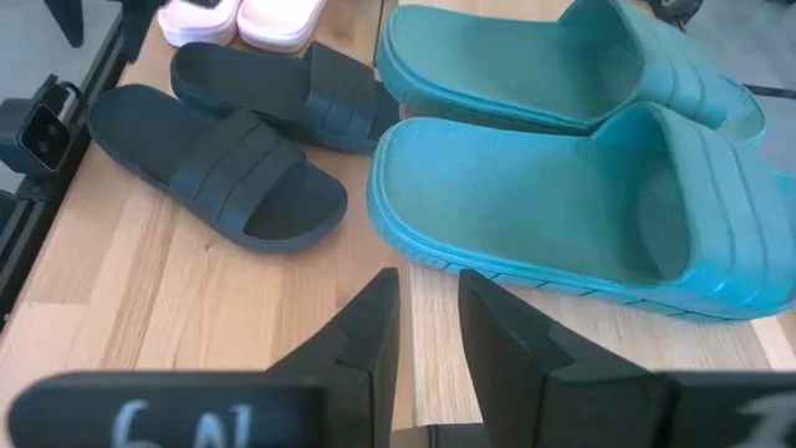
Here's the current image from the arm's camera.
Estimate the distance from the camera to the pink slide near (277, 23). [centimetres] Just the number. 45.3
Check whether the width of the black slide near (222, 163) is under 4 centimetres. No
Straight-line distance, the pink slide near (277, 23) to the black slide near (222, 163)? [centimetres] Just the number. 22.6
